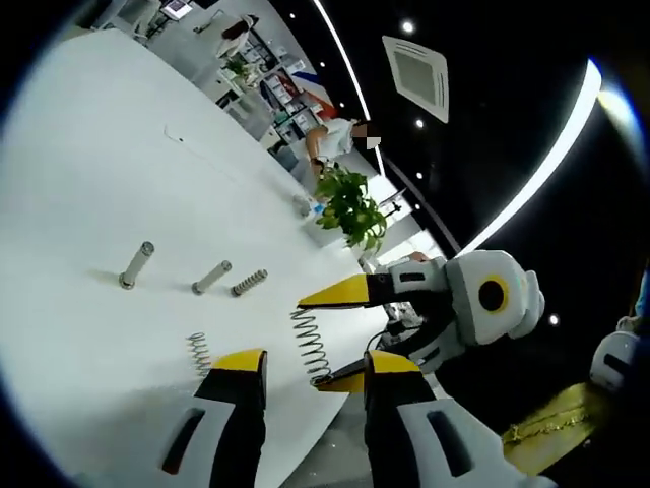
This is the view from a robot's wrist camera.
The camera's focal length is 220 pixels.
**Question:** Find the distance between the spot at 399,370 and the camera.
**Answer:** ~8.3 cm

**Question:** the depth at the spot at 294,365?
**Answer:** ~30.0 cm

**Question:** Distance of the spot at 253,144 from the lens?
**Answer:** ~96.8 cm

**Question:** Let me know the depth of the spot at 307,70.
**Answer:** ~395.0 cm

**Question:** Estimate how far from the lens the spot at 288,293 is.
**Answer:** ~43.4 cm

**Question:** How far does the spot at 390,169 lie from the point of view of this shot?
**Answer:** ~532.7 cm

